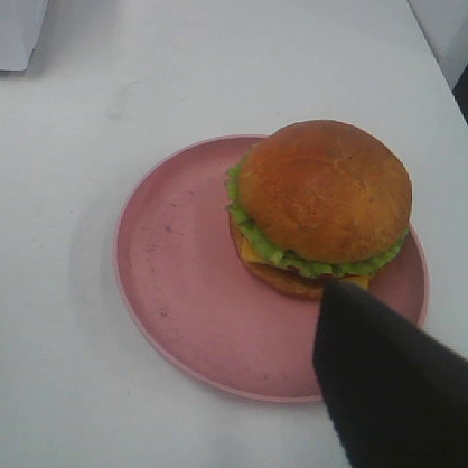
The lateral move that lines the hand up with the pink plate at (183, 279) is 25 mm to the right.
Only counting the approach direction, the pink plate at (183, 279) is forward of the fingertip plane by 237 mm.
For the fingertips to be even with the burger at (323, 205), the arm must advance 192 mm.
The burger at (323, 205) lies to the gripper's right.
